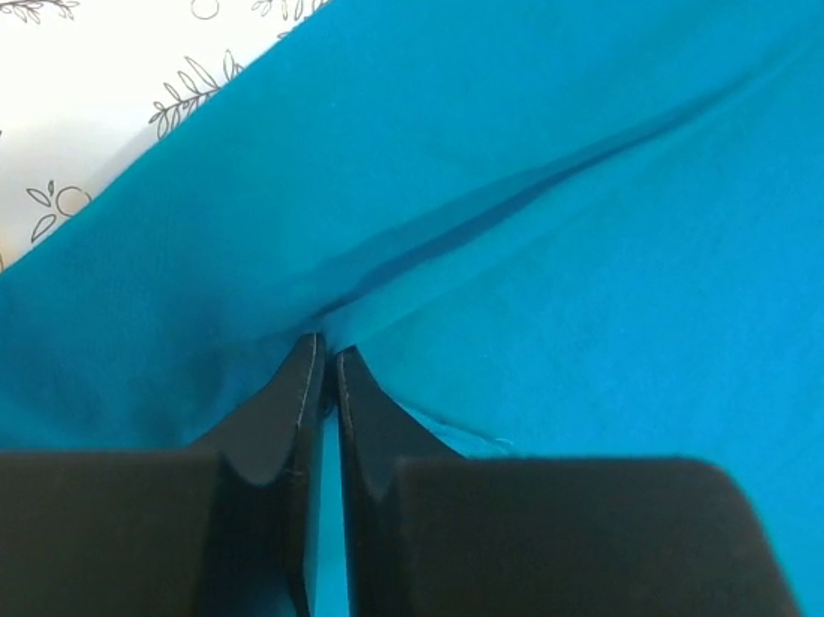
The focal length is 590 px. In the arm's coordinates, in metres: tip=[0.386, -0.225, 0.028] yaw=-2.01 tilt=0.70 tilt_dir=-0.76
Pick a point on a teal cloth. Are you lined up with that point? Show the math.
Teal cloth: at (526, 169)
Spot straight below the gripper: (316, 336)
Gap right in the picture ≈ 0.060 m
Gap up in the picture ≈ 0.044 m
Picture right, in the arm's axes = (cos(yaw), sin(yaw)) = (cos(-2.01), sin(-2.01)) = (-0.425, -0.905)
Picture up, in the arm's axes = (-sin(yaw), cos(yaw)) = (0.905, -0.425)
Move = gap right × picture right + gap up × picture up = 0.060 × (-0.425, -0.905) + 0.044 × (0.905, -0.425) = (0.014, -0.073) m
New position = tip + move = (0.386, -0.225) + (0.014, -0.073) = (0.400, -0.298) m
Distance to move = √(0.014² + (-0.073)²) = 0.074 m
Lined up (within 0.02 m)? 0.074 ≥ 0.02, so no
